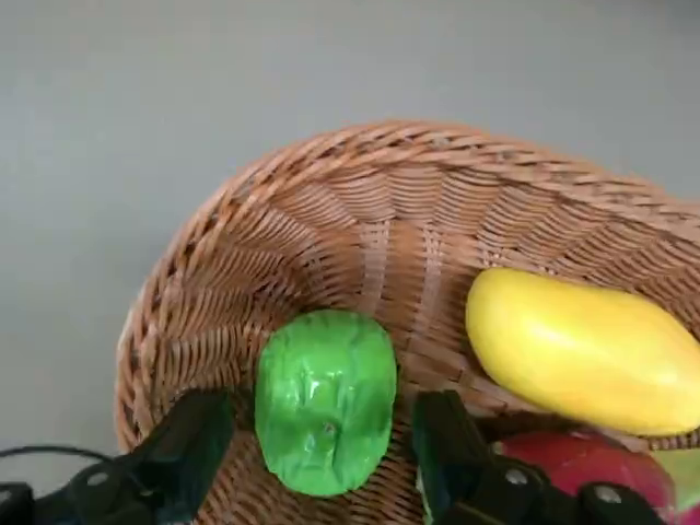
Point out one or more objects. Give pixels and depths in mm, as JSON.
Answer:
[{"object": "yellow fruit", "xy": [586, 351], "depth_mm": 178}, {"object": "wicker basket", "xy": [421, 152], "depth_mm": 170}, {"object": "pink dragon fruit", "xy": [586, 465], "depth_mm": 172}, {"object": "green apple", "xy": [325, 401], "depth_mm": 161}]

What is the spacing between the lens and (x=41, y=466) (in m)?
0.244

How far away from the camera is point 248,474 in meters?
0.225

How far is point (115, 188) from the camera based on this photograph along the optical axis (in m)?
0.237

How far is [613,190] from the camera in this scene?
0.171 meters

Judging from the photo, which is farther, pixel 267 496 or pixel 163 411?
pixel 267 496

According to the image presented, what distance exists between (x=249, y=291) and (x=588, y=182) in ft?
0.545

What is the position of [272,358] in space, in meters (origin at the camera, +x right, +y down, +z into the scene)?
(-0.032, 0.037, 0.169)

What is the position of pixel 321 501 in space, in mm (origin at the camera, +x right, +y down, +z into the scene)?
(-18, 130, 233)

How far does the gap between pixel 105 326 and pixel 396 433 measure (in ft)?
0.578

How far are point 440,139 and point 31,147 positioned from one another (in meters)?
0.225

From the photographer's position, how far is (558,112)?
0.793 ft

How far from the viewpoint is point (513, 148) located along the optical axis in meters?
0.170

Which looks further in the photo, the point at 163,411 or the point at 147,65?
the point at 147,65

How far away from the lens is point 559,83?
24.1 cm

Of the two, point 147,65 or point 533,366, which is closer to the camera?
point 533,366

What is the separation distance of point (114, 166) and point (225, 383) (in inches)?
5.37

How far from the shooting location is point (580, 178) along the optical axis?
0.171 meters
